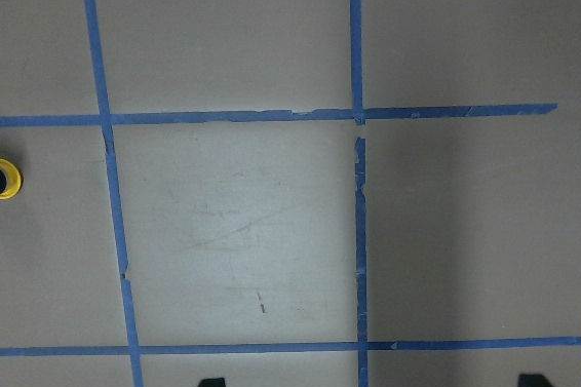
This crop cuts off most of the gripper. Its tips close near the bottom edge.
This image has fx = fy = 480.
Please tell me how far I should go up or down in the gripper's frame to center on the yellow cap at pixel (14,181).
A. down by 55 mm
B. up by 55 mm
B
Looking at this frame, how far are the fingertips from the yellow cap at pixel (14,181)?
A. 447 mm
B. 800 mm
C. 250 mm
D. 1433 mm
A
